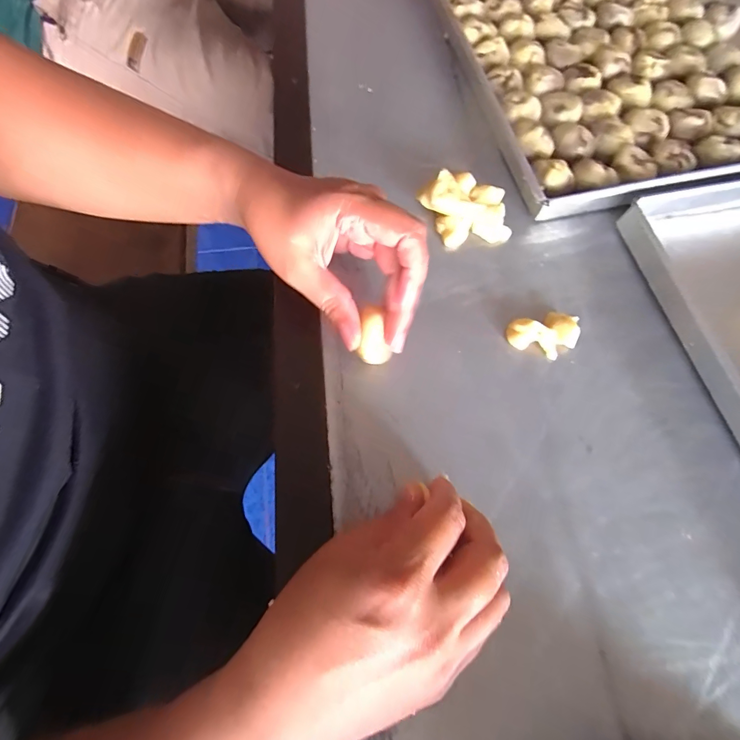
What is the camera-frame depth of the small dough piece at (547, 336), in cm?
31.0
